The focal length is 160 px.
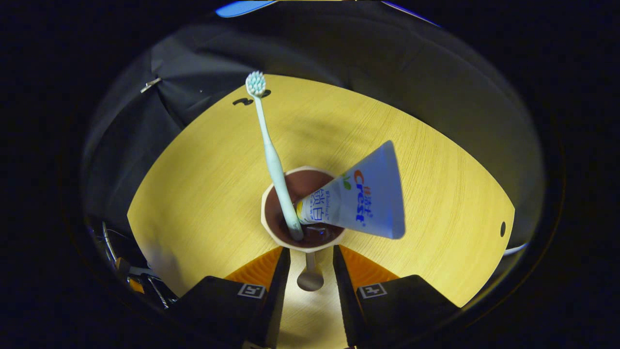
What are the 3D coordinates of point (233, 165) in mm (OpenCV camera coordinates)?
(-144, -29, 266)

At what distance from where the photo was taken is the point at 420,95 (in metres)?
0.213

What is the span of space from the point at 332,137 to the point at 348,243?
20.8 cm

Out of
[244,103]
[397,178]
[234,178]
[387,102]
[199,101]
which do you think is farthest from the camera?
[199,101]

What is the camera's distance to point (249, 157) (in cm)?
27.1

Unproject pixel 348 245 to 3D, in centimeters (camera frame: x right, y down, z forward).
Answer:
(5.2, 10.4, 19.1)

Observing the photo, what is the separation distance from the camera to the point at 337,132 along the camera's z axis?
0.285 metres

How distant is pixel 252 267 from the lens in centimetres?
9.3

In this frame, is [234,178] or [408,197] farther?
[234,178]

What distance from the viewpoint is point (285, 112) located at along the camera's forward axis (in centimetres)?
32.7

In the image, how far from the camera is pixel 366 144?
0.267 metres

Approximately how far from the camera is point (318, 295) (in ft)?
0.516

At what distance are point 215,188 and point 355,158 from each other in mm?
257

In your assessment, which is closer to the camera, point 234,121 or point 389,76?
point 389,76

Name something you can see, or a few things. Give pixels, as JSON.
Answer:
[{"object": "toothpaste", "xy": [363, 198]}, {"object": "cup", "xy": [302, 182]}, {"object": "toothbrush", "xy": [271, 160]}]

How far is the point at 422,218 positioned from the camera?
196 mm

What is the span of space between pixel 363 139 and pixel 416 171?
12.1 centimetres

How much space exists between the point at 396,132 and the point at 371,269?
29.8 centimetres
